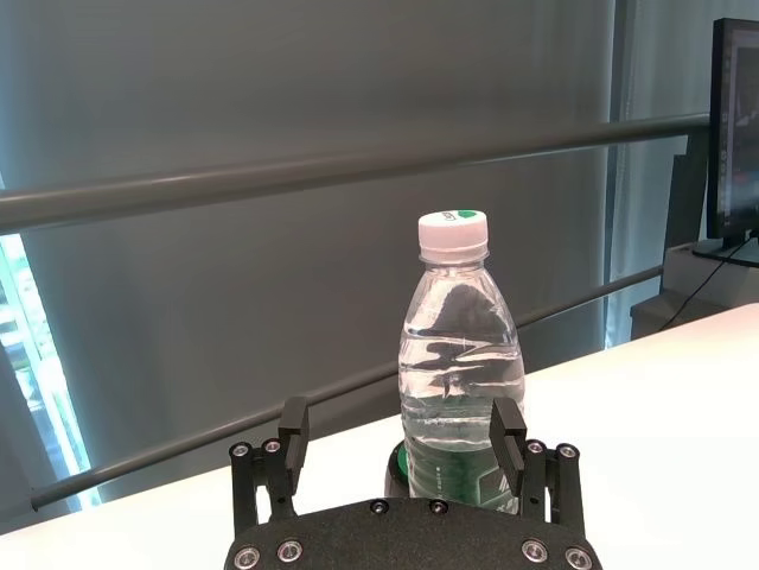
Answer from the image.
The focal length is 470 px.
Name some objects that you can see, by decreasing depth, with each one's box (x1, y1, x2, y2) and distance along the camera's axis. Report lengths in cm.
black computer monitor: [707, 19, 759, 258]; 79.3 cm
gray metal railing: [0, 114, 708, 511]; 47.2 cm
black round object: [384, 442, 409, 498]; 33.6 cm
clear plastic water bottle: [398, 210, 524, 513]; 21.4 cm

